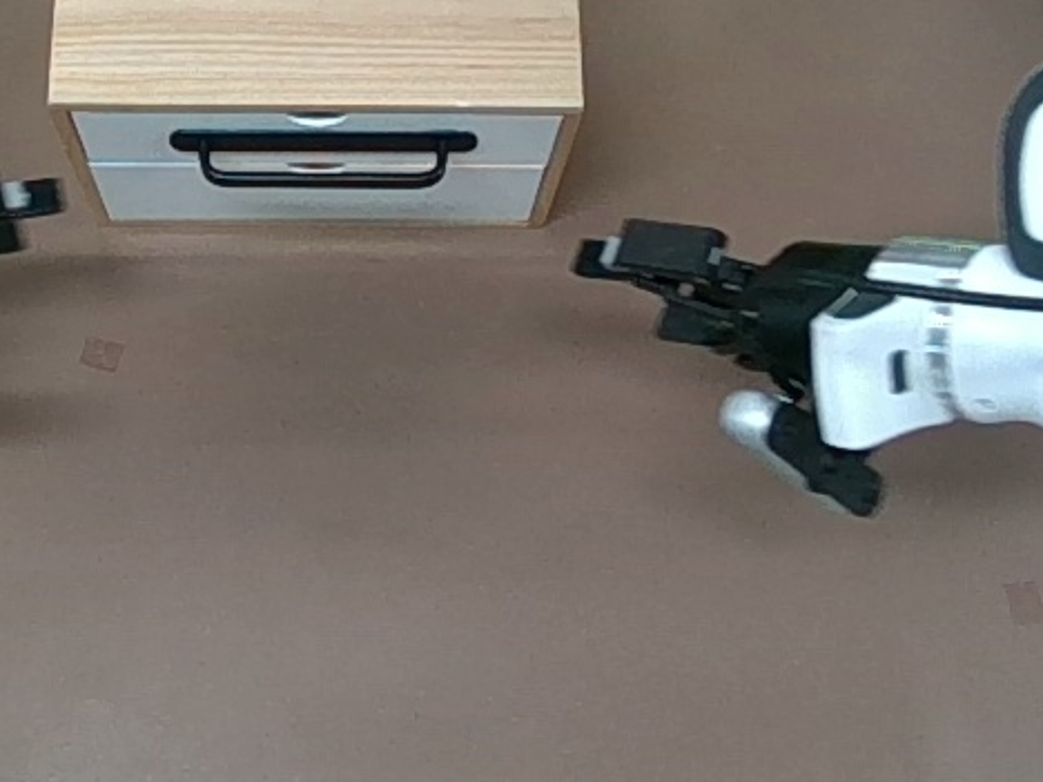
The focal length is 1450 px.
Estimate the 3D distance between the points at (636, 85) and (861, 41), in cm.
19.0
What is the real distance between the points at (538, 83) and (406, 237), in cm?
22.7
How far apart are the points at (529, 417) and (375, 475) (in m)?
0.125
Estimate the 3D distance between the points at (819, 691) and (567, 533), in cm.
20.6
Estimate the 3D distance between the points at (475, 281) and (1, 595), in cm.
42.6
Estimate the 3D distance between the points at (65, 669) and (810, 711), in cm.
52.8
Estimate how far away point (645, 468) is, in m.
1.082
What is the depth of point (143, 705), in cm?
102.8
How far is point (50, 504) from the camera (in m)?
1.074
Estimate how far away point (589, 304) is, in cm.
112.4
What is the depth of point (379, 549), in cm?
106.5
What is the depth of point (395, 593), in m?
1.052
